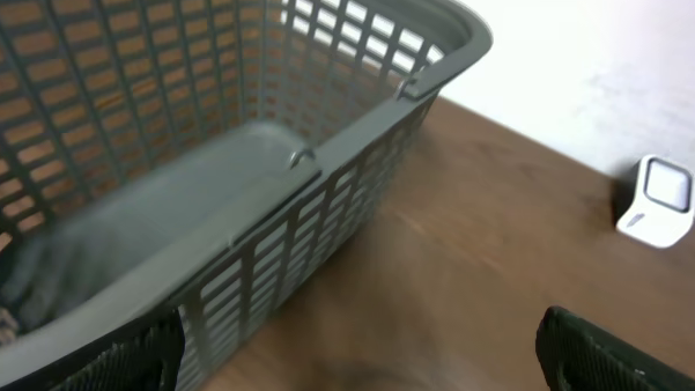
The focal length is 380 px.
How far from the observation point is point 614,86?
59.2 cm

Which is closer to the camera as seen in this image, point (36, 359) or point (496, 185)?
point (36, 359)

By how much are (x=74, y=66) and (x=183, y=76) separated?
0.108 m

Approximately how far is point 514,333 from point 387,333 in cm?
15.5

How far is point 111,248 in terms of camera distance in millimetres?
399

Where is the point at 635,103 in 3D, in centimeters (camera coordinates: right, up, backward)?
(46.8, 14.9, -59.0)

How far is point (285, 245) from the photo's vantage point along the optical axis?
25.0 cm

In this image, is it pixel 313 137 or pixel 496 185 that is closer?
pixel 313 137

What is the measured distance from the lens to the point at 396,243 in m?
0.494

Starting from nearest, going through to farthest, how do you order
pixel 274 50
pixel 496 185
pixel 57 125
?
pixel 57 125 → pixel 274 50 → pixel 496 185

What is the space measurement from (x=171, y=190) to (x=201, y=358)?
0.812 ft

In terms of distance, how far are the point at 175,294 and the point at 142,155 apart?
13.88 inches

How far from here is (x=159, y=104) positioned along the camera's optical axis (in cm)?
41.0

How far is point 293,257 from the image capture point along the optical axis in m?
0.283

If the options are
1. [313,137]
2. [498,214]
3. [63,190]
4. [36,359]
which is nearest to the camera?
[36,359]

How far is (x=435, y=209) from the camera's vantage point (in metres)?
0.545

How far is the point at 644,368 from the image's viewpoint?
0.204 ft

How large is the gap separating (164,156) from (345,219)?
254 millimetres

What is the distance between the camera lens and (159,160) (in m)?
0.452

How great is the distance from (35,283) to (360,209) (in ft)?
1.044

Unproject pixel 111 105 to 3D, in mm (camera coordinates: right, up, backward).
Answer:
(-230, 87, -369)

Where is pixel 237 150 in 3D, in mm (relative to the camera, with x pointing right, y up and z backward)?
(-150, 61, -518)

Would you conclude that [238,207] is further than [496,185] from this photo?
No
